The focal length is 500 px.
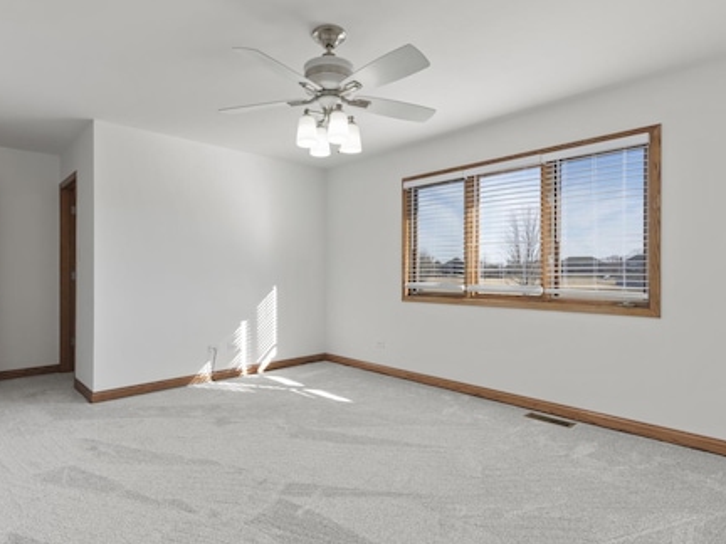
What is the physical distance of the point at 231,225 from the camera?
5206mm

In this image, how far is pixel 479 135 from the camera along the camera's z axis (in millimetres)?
4521

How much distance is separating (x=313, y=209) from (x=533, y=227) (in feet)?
9.02

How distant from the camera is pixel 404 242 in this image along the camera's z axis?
5260 mm

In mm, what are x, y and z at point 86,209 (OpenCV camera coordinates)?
(-2447, -557, 4352)

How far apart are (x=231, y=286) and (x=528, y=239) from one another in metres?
2.97

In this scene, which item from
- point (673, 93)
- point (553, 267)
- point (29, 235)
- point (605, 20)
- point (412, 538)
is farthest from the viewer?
point (29, 235)

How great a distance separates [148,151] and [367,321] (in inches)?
112

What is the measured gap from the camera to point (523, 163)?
4.20 m

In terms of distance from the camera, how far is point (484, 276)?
461cm

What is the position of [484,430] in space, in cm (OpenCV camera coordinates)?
(87, 113, 356)

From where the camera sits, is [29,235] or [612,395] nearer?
[612,395]

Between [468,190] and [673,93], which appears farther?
[468,190]

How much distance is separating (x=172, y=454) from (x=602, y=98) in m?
3.86

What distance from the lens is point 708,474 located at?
2.82 metres

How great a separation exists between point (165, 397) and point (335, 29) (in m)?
3.35

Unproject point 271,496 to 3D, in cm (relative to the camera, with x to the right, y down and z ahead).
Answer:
(-47, 114, 252)

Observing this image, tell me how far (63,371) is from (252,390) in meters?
2.37

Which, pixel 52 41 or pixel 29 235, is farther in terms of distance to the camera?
pixel 29 235

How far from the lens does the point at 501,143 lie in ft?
14.3

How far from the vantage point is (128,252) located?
4.42m

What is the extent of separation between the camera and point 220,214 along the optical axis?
5.12 metres

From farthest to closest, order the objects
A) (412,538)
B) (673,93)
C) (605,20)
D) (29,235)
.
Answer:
(29,235) > (673,93) > (605,20) > (412,538)
